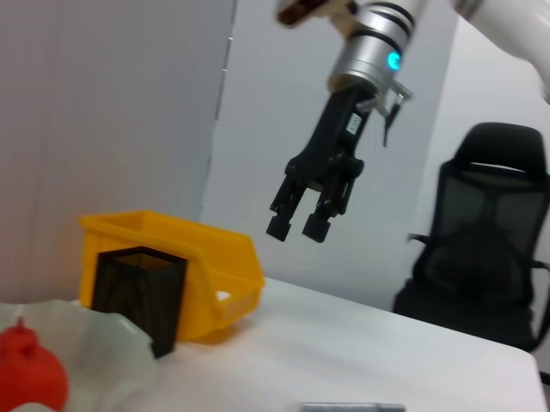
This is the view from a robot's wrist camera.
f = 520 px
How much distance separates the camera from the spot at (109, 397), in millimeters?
That's 390 millimeters.
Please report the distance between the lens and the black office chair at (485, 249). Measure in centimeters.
Close to 223.9 centimeters.
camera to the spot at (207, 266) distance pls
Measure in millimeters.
Around 604 millimeters.
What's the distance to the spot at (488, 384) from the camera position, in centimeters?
Depth: 66.6 centimeters.
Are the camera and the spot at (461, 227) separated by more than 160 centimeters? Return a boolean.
True
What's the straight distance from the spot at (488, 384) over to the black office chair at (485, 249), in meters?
My estimate is 1.700 meters.
